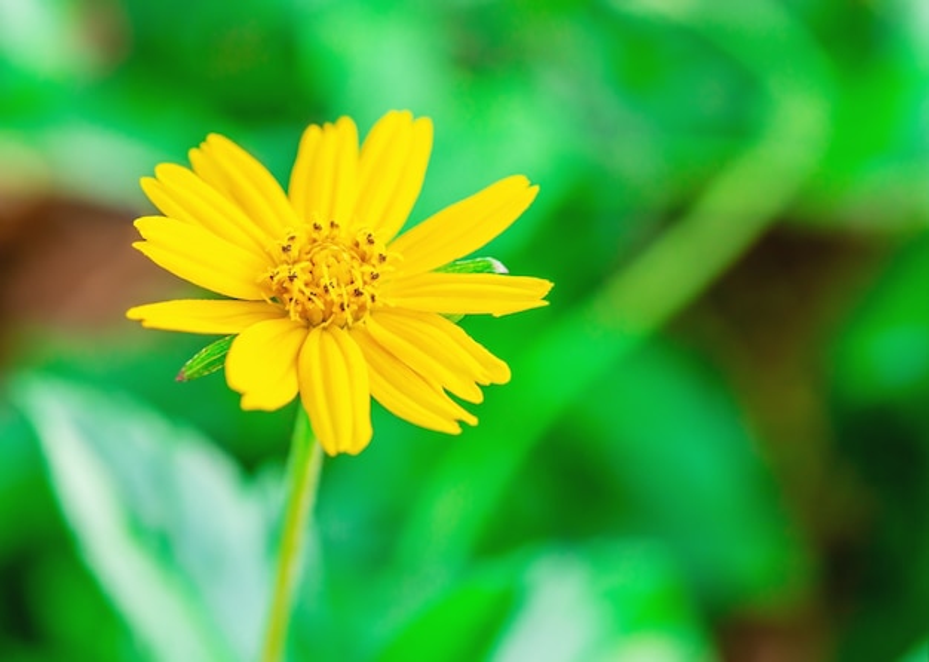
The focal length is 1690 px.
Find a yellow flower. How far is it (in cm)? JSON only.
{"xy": [337, 275], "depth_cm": 10.4}
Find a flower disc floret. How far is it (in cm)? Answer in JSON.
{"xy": [327, 275], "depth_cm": 10.3}
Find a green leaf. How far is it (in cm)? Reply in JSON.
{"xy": [475, 266], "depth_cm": 9.9}
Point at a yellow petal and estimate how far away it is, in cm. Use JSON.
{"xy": [466, 293], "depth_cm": 9.6}
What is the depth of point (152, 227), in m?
0.093
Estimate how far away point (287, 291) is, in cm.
10.1
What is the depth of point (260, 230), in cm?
10.1
